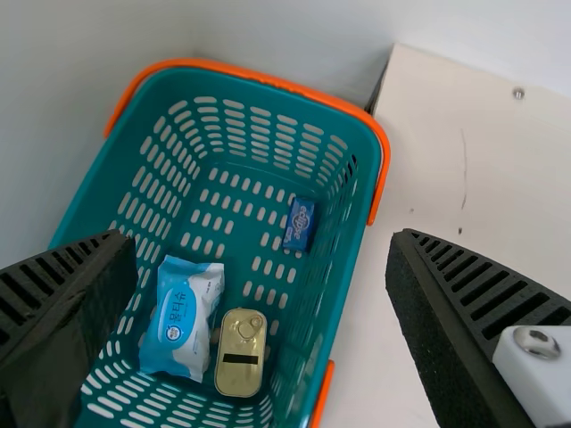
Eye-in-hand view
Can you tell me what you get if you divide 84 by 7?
12
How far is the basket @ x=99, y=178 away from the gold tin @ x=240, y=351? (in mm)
257 mm
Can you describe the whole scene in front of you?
I'm looking down into a teal plastic basket with orange handles, which holds a blue and white soft pack, a gold rectangular tin and a small dark blue box. The basket stands beside a pale wall, and to its right is a light-coloured surface with a few marks on it. Dark gripper fingers show at both sides of the view.
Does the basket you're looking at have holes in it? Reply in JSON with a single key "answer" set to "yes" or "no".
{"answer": "yes"}
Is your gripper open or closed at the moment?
It's open.
